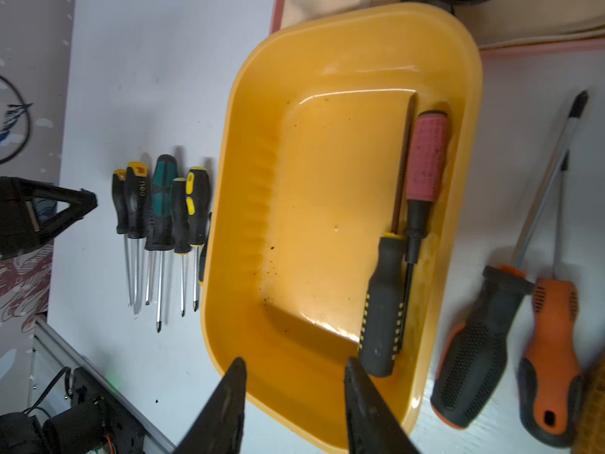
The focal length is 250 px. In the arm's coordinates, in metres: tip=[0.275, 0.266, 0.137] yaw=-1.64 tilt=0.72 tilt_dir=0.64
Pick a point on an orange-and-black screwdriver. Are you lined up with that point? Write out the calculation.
Orange-and-black screwdriver: at (548, 371)
Spot straight below the gripper: (361, 309)
Gap right in the picture ≈ 0.100 m
Gap up in the picture ≈ -0.020 m
Picture right, in the arm's axes = (cos(yaw), sin(yaw)) = (cos(-1.64), sin(-1.64)) = (-0.069, -0.998)
Picture up, in the arm's axes = (-sin(yaw), cos(yaw)) = (0.998, -0.069)
Move = gap right × picture right + gap up × picture up = 0.100 × (-0.069, -0.998) + (-0.020) × (0.998, -0.069) = (-0.027, -0.098) m
Goal = tip + move = (0.275, 0.266) + (-0.027, -0.098) = (0.248, 0.168) m
Length of the move = √((-0.027)² + (-0.098)²) = 0.102 m
Lined up (within 0.02 m)? 0.102 ≥ 0.02, so no
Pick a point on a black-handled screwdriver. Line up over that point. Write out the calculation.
Black-handled screwdriver: at (198, 190)
Spot straight below the gripper: (361, 309)
Gap right in the picture ≈ -0.171 m
Gap up in the picture ≈ 0.095 m
Picture right, in the arm's axes = (cos(yaw), sin(yaw)) = (cos(-1.64), sin(-1.64)) = (-0.069, -0.998)
Picture up, in the arm's axes = (-sin(yaw), cos(yaw)) = (0.998, -0.069)
Move = gap right × picture right + gap up × picture up = -0.171 × (-0.069, -0.998) + 0.095 × (0.998, -0.069) = (0.107, 0.164) m
Goal = tip + move = (0.275, 0.266) + (0.107, 0.164) = (0.382, 0.430) m
Length of the move = √(0.107² + 0.164²) = 0.196 m
Lined up before moving (within 0.02 m)? 0.196 ≥ 0.02, so no
